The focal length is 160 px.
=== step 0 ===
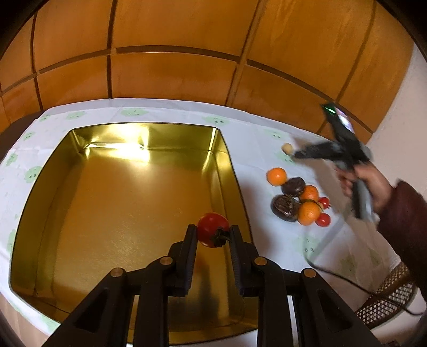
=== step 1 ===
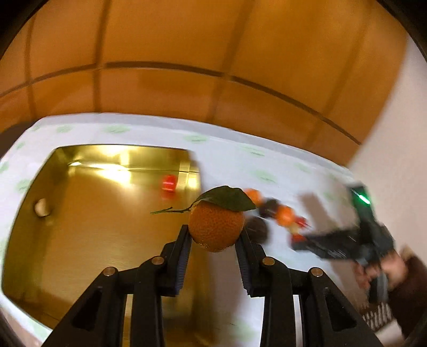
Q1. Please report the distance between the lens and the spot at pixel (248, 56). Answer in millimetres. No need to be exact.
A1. 336

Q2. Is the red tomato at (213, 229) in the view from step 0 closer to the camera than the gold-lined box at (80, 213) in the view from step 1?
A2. Yes

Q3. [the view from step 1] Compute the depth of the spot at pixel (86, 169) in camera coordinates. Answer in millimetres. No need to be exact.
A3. 248

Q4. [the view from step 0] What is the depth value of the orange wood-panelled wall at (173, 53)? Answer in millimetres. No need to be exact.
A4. 325

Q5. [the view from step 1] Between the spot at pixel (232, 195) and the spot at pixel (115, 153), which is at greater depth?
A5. spot at pixel (115, 153)

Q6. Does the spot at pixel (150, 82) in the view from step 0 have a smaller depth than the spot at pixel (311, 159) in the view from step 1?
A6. Yes

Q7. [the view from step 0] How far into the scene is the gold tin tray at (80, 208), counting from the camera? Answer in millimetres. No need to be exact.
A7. 175

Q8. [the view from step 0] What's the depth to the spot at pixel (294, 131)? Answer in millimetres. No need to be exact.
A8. 472

